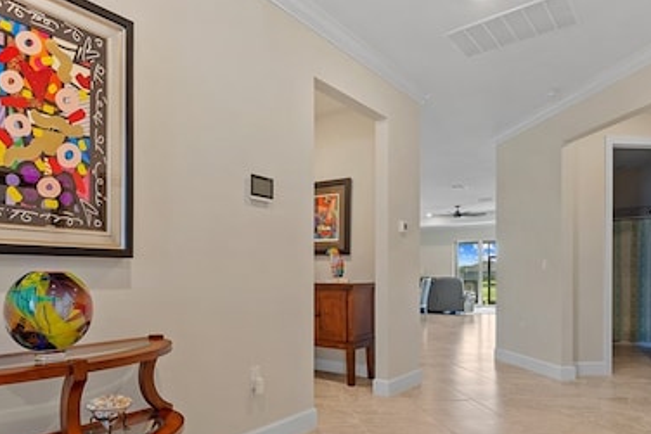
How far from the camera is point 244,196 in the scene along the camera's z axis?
2.51 metres

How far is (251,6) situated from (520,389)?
349 cm

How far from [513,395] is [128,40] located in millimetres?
3609

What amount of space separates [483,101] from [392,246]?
168 centimetres

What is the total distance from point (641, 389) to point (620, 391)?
0.21 m

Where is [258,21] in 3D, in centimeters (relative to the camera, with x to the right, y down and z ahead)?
(-37, -103, 272)

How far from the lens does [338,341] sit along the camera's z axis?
3.94m

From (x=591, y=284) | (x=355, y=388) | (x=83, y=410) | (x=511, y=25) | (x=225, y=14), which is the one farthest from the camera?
(x=591, y=284)

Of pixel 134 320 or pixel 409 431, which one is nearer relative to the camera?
pixel 134 320

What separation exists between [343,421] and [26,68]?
8.43 feet

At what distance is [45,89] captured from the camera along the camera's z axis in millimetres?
1664

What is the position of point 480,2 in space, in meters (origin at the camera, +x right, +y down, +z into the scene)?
(0.88, -1.21, 3.01)

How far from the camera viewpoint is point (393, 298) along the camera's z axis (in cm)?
386

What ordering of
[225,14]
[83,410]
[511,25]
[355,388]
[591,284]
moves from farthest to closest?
[591,284]
[355,388]
[511,25]
[225,14]
[83,410]

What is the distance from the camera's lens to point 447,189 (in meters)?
9.23

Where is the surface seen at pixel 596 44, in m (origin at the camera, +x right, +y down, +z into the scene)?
(1.81, -1.14, 3.54)

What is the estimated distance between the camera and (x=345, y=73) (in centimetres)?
345

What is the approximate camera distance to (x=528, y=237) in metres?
5.04

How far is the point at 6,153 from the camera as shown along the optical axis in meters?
1.53

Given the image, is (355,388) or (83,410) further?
(355,388)

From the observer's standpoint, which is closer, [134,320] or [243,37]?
[134,320]

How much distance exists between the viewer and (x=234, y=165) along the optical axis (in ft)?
8.07

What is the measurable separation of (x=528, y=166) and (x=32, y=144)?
465 cm
